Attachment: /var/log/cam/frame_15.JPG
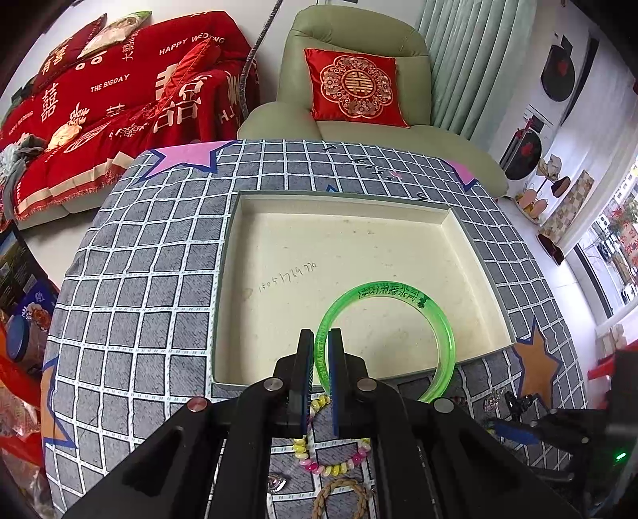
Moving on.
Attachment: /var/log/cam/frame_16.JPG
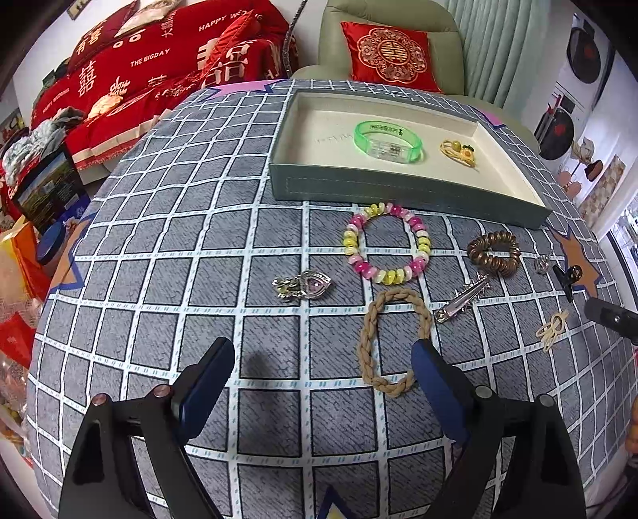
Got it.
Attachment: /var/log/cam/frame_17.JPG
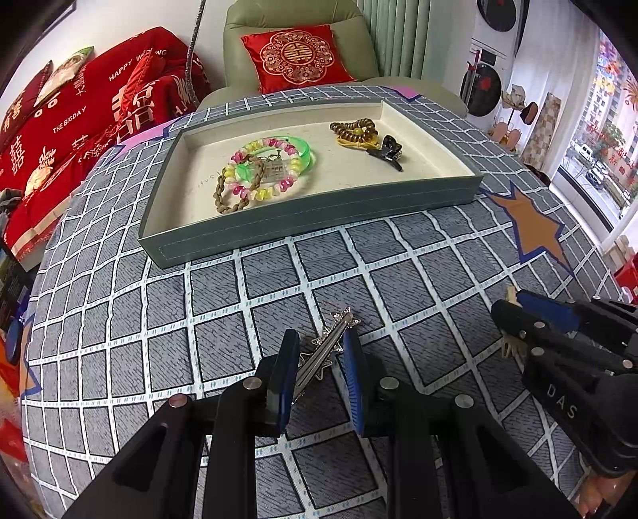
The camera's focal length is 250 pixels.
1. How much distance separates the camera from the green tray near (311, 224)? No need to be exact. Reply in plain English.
174 millimetres from the camera.
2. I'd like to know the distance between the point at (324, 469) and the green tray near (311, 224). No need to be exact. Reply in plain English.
Roughly 156 millimetres.
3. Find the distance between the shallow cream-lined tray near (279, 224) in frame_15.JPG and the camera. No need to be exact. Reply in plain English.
285 millimetres, roughly.
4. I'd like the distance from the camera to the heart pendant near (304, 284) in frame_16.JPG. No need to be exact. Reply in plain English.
Roughly 148 millimetres.
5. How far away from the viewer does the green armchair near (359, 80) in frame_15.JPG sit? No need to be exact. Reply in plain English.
Looks like 765 millimetres.
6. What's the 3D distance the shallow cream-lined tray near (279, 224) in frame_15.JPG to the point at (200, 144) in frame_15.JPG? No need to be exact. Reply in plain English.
Roughly 294 millimetres.
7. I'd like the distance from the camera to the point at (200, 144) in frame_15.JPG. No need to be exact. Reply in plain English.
The camera is 396 millimetres from the point at (200, 144) in frame_15.JPG.
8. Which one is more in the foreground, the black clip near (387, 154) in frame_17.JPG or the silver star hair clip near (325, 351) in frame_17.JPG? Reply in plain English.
I'd say the silver star hair clip.
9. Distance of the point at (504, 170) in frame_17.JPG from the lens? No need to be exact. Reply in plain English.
About 266 millimetres.
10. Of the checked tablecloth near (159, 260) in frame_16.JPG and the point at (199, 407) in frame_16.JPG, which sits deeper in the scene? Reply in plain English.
Looks like the checked tablecloth near (159, 260) in frame_16.JPG.
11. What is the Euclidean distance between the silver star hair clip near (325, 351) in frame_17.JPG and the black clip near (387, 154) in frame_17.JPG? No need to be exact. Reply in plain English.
About 199 millimetres.
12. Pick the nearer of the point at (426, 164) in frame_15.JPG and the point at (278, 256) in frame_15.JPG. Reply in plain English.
That would be the point at (278, 256) in frame_15.JPG.
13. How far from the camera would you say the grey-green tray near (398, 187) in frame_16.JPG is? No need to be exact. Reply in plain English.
174 millimetres from the camera.
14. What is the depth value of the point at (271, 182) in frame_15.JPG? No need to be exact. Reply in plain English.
Estimated at 335 millimetres.
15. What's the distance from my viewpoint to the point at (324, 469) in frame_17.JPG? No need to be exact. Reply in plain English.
Looks like 95 millimetres.
